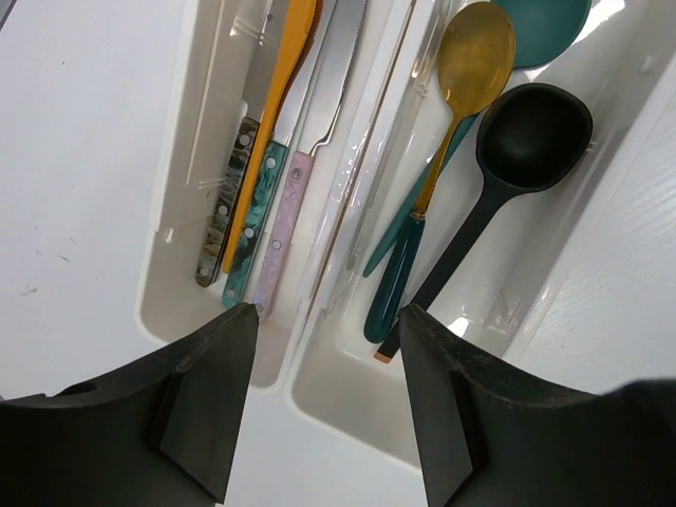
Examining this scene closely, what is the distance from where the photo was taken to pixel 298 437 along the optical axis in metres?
0.307

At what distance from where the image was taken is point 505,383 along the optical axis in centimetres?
7.2

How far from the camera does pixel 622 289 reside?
0.712ft

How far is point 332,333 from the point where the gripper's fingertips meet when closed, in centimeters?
11.8

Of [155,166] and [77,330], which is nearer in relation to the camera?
[155,166]

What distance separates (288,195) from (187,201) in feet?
0.187

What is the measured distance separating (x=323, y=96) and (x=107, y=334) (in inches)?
10.11

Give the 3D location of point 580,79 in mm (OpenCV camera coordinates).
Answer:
(115, -86, 196)

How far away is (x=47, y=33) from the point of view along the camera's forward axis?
0.273 m

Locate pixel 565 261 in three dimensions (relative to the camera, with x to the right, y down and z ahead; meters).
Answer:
(0.091, 0.001, 0.165)

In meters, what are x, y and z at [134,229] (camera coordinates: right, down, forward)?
(-0.148, -0.021, 0.296)

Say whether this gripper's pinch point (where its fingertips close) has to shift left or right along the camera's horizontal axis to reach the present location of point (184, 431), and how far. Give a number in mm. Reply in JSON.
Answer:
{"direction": "left", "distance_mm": 26}

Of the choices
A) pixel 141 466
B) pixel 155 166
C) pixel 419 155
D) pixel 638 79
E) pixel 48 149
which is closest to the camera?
pixel 141 466

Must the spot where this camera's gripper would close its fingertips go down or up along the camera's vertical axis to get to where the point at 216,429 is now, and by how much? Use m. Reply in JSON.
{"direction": "down", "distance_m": 0.026}

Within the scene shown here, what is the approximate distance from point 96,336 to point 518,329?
0.320m

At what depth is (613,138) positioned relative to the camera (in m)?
0.160

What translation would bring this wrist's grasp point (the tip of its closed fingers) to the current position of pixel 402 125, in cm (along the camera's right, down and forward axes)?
(3.5, -7.9, 4.3)

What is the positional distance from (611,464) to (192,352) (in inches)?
3.22

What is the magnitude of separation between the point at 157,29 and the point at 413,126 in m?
0.169

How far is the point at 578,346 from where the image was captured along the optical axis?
0.759 feet

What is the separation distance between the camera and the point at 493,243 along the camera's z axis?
0.228 metres

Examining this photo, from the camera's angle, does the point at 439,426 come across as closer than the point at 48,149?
Yes

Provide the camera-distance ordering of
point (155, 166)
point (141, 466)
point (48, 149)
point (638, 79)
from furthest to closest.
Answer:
1. point (48, 149)
2. point (155, 166)
3. point (638, 79)
4. point (141, 466)

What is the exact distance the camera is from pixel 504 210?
0.222 m

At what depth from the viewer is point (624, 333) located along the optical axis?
0.222 m

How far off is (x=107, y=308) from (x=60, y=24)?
201mm

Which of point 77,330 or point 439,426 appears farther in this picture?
point 77,330
